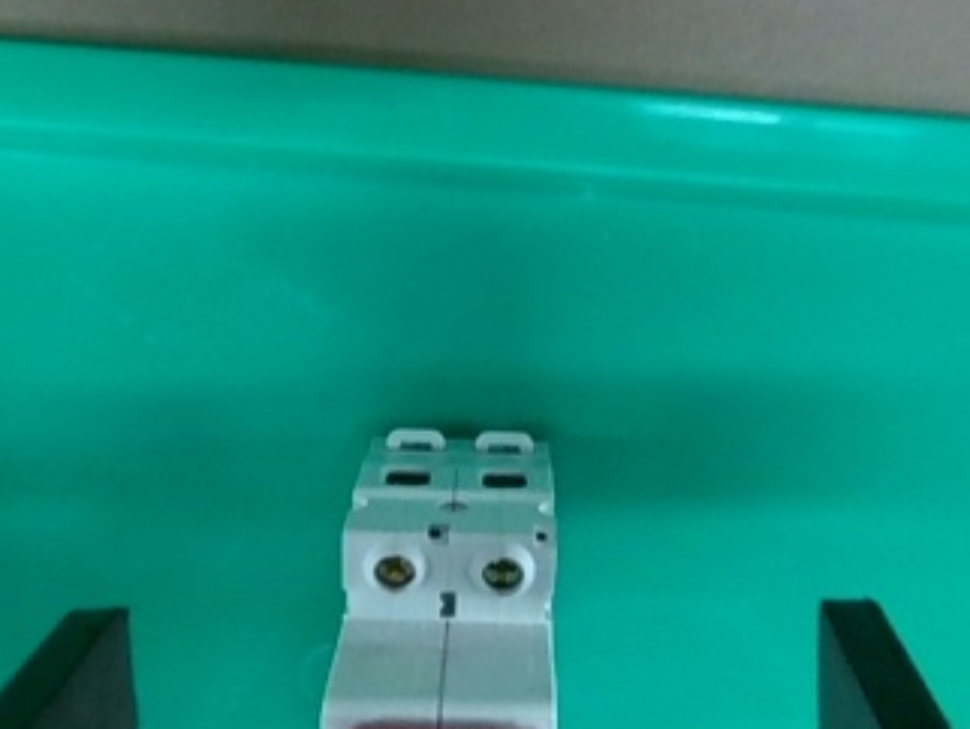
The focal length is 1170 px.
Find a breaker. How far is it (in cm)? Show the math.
Position in the image: (447, 709)
Opposite edges: (329, 673), (555, 673)
Apparent size = 555 - 329 = 226 px
Real size ≈ 3.5 cm
Depth = focal length · real size / apparent size = 1170 · 3.5 / 226 = 18.1 cm
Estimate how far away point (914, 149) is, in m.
0.197
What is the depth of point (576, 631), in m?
0.245
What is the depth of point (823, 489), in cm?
23.9
